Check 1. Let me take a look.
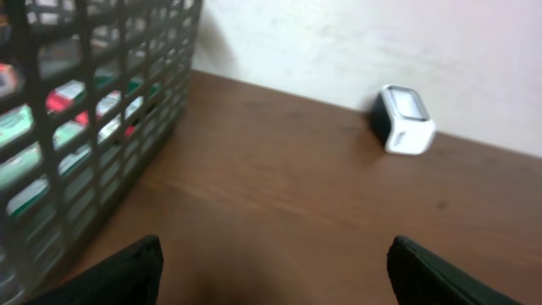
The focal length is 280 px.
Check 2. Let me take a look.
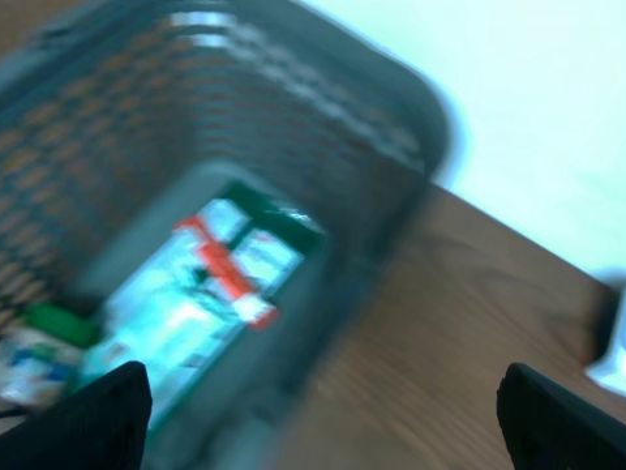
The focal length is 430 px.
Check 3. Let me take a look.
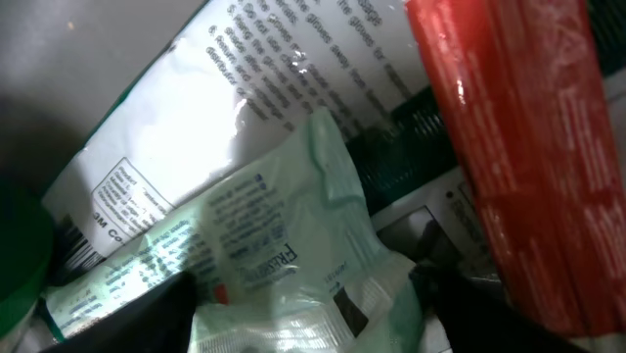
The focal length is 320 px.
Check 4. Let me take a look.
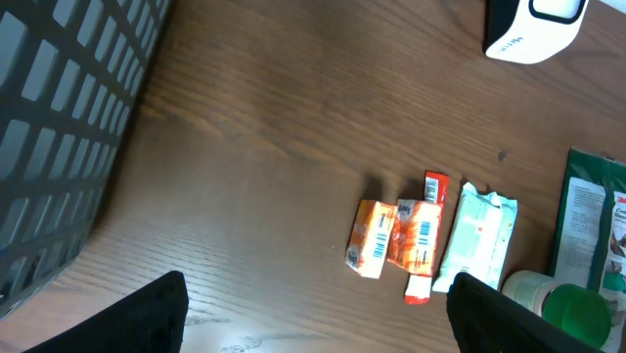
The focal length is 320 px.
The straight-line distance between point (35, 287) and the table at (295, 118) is 25.6 cm.
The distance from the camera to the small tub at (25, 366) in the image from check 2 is 37.6 cm.
